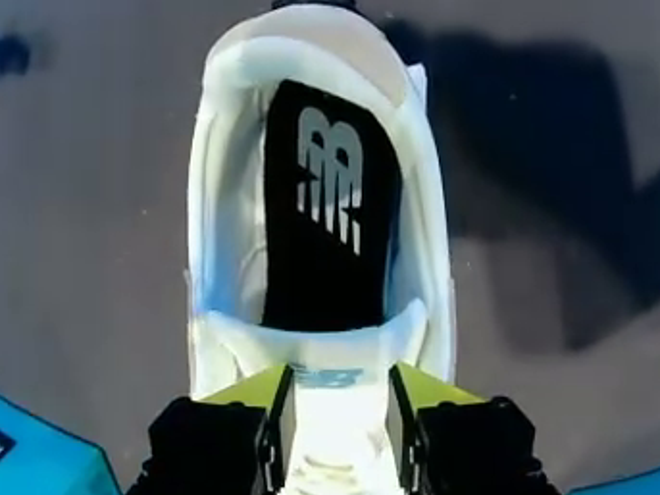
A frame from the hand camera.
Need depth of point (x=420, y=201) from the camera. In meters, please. The camera is 0.122 m from point (x=420, y=201).
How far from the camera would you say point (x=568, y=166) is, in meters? Around 0.191 m.
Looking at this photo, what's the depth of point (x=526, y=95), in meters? Close to 0.183 m.
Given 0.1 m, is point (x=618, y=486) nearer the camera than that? No
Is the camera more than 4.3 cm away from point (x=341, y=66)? Yes
